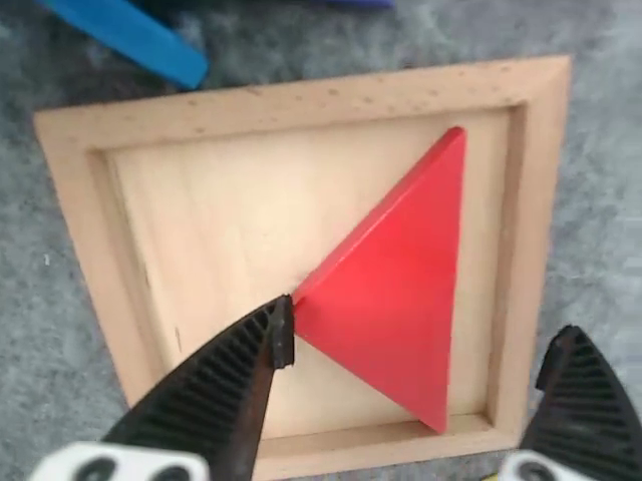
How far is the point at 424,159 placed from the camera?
11.4cm

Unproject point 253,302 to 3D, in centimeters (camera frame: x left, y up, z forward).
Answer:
(2.2, -1.8, 12.9)

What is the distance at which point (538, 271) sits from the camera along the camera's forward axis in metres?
0.126

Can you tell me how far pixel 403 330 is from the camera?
0.125m

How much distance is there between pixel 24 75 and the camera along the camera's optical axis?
4.10 inches

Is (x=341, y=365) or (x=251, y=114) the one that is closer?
(x=251, y=114)

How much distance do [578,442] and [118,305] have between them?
108mm

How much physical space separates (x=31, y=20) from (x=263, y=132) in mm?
56

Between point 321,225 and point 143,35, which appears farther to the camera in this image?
point 321,225

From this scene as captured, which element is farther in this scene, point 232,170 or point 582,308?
point 582,308

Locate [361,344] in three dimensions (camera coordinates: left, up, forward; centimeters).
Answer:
(-0.9, -2.9, 12.5)

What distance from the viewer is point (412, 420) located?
15.2 centimetres

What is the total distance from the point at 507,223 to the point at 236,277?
0.076 m

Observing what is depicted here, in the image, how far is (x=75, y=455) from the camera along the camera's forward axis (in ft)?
0.230

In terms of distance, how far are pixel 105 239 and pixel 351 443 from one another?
0.319 feet

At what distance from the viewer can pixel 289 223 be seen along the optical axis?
0.121 meters

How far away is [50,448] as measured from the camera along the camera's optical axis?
14.7 cm
